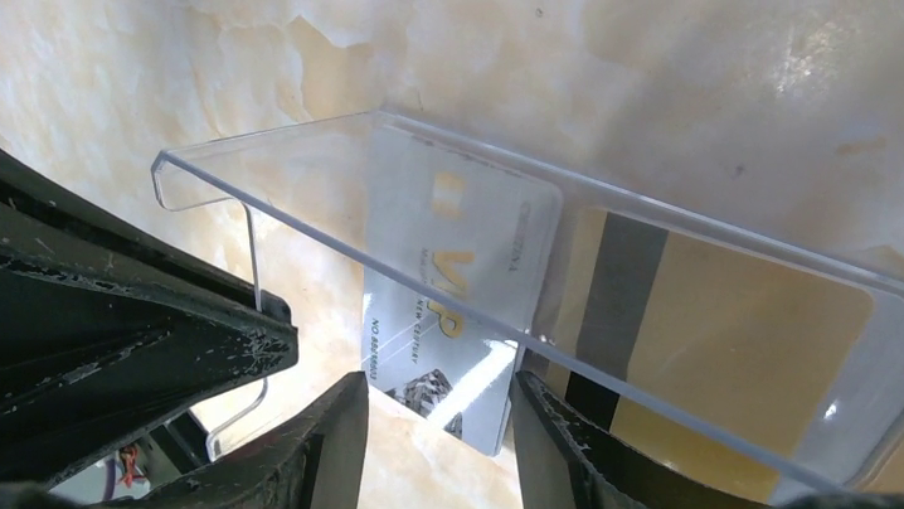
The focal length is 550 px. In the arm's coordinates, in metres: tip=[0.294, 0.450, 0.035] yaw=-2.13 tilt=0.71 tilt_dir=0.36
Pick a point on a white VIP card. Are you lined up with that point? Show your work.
White VIP card: pixel (463, 214)
Going straight down, the gripper lands at: (468, 358)
Error right in the image ≈ -0.004 m
Error up in the image ≈ 0.042 m
Image right, in the arm's axes = (cos(yaw), sin(yaw)) = (cos(-2.13), sin(-2.13)) = (-0.531, -0.848)
Image up, in the arm's axes = (-sin(yaw), cos(yaw)) = (0.848, -0.531)
Move = error right · image right + error up · image up = -0.004 · (-0.531, -0.848) + 0.042 · (0.848, -0.531) = (0.038, -0.019) m
Goal = tip + move = (0.294, 0.450) + (0.038, -0.019) = (0.332, 0.431) m
Length of the move = √(0.038² + (-0.019)²) = 0.042 m
Lined up (within 0.02 m)? 0.042 ≥ 0.02, so no
